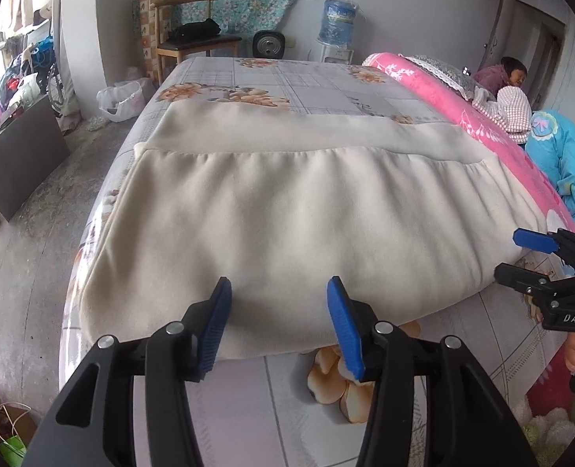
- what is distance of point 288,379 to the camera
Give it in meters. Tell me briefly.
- The photo places point 288,379 at a depth of 0.125m.
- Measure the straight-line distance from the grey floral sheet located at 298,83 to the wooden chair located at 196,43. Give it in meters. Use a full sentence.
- The estimated distance from the wooden chair located at 196,43 to the grey floral sheet located at 298,83 is 0.963m.
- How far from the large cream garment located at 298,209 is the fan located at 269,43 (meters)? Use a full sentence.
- From the fan located at 269,43 to the large cream garment located at 298,209 it is 1.810m.
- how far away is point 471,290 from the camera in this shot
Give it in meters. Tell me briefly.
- From the viewpoint of this photo, point 471,290 is 0.151m away.
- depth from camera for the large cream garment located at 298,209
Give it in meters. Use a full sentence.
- The distance between the lens and the large cream garment located at 298,209 is 0.165m.
